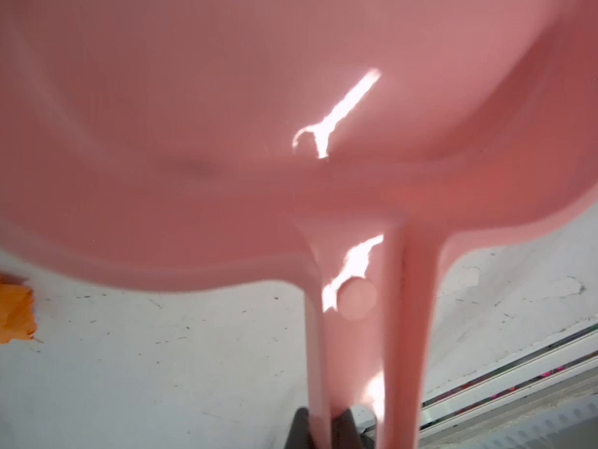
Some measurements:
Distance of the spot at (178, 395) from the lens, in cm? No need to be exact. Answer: 21 centimeters
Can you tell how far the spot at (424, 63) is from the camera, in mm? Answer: 88 millimeters
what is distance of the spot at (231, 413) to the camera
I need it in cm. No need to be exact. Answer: 22 centimeters
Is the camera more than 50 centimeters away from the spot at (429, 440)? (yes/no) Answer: no
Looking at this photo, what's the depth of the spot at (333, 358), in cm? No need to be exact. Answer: 8 centimeters
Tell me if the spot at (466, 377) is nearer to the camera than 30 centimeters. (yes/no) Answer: yes
